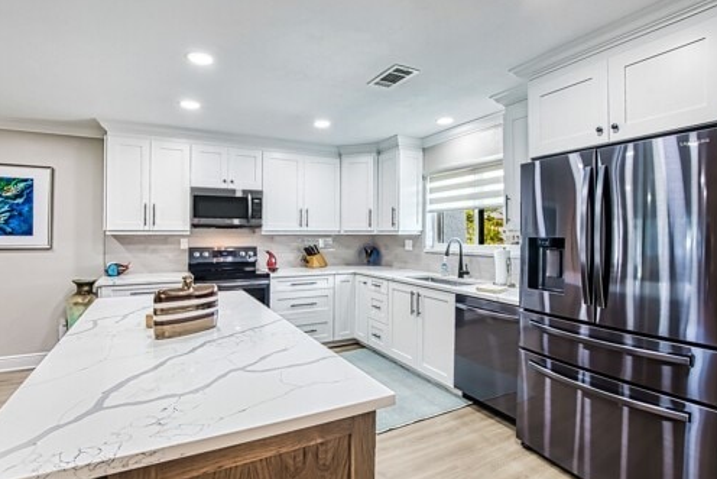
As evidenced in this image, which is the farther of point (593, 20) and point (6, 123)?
point (6, 123)

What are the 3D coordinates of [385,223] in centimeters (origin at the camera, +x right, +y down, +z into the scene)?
(30, -18, 452)

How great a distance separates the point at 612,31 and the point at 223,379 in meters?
2.48

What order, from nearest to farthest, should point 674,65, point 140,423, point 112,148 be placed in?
point 140,423, point 674,65, point 112,148

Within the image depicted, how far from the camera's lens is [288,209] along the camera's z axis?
4.46m

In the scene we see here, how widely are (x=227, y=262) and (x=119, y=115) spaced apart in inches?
70.8

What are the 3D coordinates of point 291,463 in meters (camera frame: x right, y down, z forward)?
(-0.17, 0.57, 0.94)

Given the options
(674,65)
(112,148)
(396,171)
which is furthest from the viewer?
(396,171)

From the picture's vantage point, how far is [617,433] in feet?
6.35

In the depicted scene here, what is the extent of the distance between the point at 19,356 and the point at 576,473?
473 cm

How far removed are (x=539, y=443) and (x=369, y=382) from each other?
5.86 feet

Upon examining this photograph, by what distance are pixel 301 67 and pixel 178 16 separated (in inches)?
31.7

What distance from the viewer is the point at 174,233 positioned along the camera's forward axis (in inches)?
154

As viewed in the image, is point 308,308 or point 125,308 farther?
point 308,308

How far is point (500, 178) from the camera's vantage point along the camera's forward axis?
11.9 feet

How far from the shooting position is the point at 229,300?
243cm

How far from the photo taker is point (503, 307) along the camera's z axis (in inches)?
104

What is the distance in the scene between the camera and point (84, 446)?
28.6 inches

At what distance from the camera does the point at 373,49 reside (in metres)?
2.32

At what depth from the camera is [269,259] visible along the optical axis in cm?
441

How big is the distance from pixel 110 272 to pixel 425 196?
3469 mm

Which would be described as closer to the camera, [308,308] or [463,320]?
[463,320]

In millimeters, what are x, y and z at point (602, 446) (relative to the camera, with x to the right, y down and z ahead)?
(1239, 1059, 2002)
